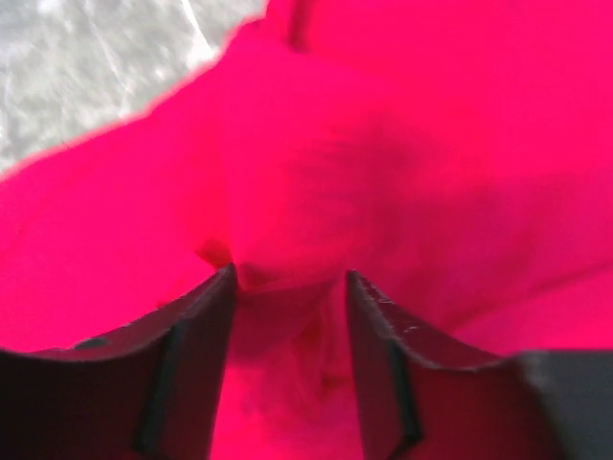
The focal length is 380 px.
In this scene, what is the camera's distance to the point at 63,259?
16.6cm

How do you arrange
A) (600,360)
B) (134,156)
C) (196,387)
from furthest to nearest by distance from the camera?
(134,156)
(196,387)
(600,360)

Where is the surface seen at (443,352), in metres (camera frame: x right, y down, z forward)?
(0.026, 0.023, 0.070)

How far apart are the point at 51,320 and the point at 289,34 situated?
171 mm

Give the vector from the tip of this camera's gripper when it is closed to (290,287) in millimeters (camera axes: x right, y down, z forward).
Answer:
(0, 6, 14)

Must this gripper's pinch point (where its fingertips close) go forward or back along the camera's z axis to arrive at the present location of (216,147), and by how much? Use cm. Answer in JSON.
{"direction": "forward", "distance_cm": 2.0}

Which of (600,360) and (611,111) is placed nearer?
(600,360)

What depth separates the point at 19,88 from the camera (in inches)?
7.14

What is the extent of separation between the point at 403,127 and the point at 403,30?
48 mm

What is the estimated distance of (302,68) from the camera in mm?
171

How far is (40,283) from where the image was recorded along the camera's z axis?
167mm

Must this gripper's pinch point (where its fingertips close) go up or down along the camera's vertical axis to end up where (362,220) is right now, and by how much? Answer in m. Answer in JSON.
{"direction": "up", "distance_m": 0.023}

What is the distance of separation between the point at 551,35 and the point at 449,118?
0.065 metres

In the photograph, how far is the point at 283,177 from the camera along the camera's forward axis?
16.5cm

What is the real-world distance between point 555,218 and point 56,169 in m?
0.232

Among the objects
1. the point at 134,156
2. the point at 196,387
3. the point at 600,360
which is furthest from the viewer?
the point at 134,156

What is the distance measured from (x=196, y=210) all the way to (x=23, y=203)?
0.079 m

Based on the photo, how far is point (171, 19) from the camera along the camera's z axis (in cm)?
18.2

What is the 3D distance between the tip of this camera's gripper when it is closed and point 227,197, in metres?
0.047

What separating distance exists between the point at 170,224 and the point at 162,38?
93 mm

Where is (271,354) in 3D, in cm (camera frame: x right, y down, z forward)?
(-1.5, 5.5, 16.9)

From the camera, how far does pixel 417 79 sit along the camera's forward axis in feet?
0.584

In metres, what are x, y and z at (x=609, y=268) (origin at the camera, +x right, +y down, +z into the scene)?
(0.146, 0.017, 0.178)

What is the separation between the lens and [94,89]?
0.595ft

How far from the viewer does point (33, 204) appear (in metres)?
0.165

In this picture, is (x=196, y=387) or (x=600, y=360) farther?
(x=196, y=387)
